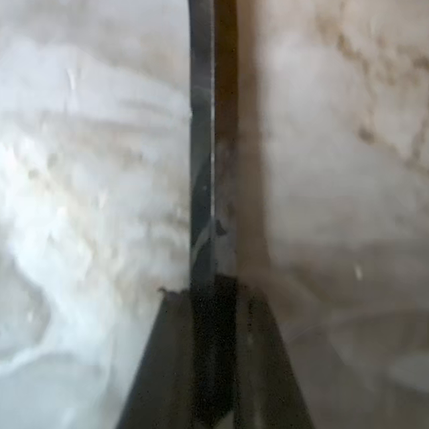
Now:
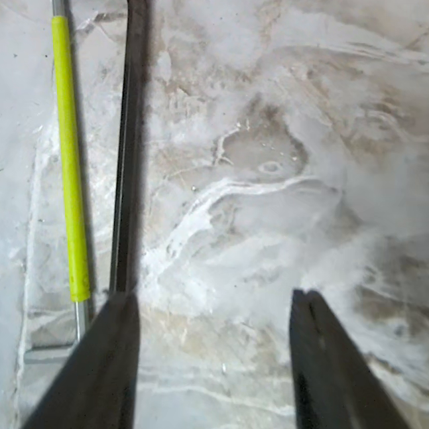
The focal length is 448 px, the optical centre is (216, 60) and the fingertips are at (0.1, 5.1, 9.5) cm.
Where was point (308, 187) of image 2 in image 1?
[54, 366]
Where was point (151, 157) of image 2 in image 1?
out of view
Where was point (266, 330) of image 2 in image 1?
out of view
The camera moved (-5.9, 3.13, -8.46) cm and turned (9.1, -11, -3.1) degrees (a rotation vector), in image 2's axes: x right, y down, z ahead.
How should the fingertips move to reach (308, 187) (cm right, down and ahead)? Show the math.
Same point in image 1: (54, 366)
Lens distortion: small
Corrected for the turn = (54, 366) rotated by (-9.1, 11, 3.1) degrees = (113, 454)
Shift in y = 454 - 187 = 267 px
Pixels from centre = 454 - 60 = 394 px
Depth = (focal length · move down - pixels from centre · move ahead) / shift = (448 · 3.13 - 394 · (-8.46)) / 267 = (1402.24 - (-3333.24)) / 267 = 4735.48 / 267 = 17.7 cm
Right of the camera ≈ 3.7 cm
Down from the camera ≈ 4.7 cm
From the fingertips = (right, down, depth) - fingertips = (3.7, 4.7, 17.7) - (0.1, 5.1, 9.5) = (3.6, -0.4, 8.2) cm
Between the fingers? no
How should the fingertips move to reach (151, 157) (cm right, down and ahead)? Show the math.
Same point in image 1: out of view, so can't triangulate
Estimated depth ≈ 20.0 cm
Right of the camera ≈ -2.9 cm
Down from the camera ≈ 4.1 cm
From the fingertips = (right, down, depth) - fingertips = (-2.9, 4.1, 20.0) - (0.1, 5.1, 9.5) = (-3.0, -1.0, 10.5) cm
Between the fingers? no
